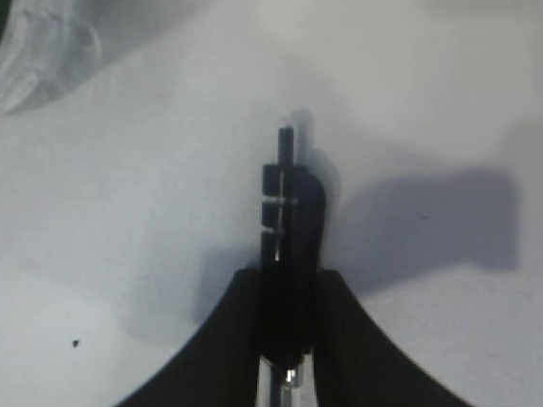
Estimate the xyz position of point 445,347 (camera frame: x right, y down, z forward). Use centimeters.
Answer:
(4.5, 3.7, 12.4)

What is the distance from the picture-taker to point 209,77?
0.119 m

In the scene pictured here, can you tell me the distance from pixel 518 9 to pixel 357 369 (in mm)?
93

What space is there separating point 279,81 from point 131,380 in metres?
0.089

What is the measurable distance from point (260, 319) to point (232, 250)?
0.022 metres

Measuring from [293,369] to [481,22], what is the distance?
0.096 m

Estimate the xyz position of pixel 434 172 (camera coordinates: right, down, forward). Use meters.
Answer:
(0.041, -0.008, 0.118)

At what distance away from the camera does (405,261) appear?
12.2 cm

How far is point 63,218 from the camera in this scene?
4.98 inches

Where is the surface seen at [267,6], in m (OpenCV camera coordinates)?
(-0.001, -0.049, 0.115)

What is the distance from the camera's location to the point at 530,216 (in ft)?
0.388

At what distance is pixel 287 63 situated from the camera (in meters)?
0.117

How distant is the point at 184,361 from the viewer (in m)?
0.080

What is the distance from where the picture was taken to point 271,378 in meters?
0.119

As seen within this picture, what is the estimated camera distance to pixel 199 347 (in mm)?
84

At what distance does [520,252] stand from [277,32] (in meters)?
0.083

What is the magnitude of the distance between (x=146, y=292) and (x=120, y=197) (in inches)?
1.04

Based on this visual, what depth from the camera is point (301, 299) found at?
116 mm
